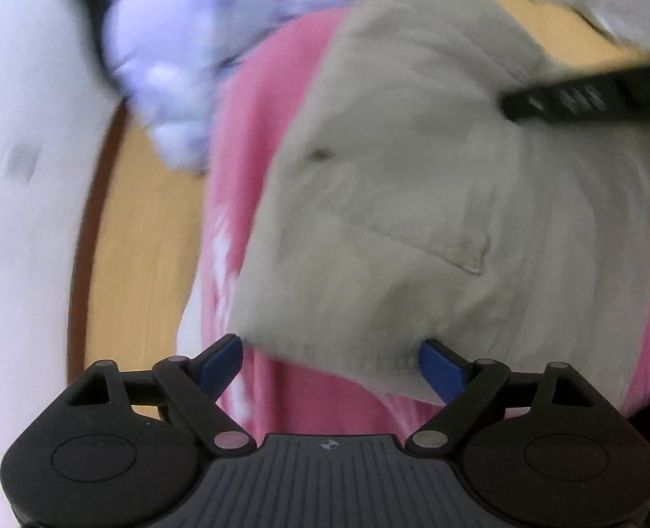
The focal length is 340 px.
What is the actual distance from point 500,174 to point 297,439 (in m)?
0.151

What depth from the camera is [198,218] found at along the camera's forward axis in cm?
70.8

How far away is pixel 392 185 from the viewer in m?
0.143

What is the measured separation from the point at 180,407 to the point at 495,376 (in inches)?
3.42

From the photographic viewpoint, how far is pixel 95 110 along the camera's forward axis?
634 millimetres

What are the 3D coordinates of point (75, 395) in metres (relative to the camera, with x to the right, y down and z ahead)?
(-0.068, 0.035, 0.068)

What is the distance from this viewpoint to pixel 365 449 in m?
0.060

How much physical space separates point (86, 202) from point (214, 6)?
2.092ft

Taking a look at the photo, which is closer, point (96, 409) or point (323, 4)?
point (96, 409)

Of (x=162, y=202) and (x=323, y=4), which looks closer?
(x=323, y=4)

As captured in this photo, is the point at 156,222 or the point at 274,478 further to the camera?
the point at 156,222

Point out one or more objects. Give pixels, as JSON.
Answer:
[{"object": "pink garment", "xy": [237, 164]}]

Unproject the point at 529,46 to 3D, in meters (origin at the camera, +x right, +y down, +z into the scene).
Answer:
(0.117, -0.127, 0.140)

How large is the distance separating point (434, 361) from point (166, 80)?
1.488 feet

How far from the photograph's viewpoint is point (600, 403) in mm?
61

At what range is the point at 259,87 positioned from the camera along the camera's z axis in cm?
20.4

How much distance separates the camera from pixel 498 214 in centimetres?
14.9

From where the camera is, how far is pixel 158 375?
86mm
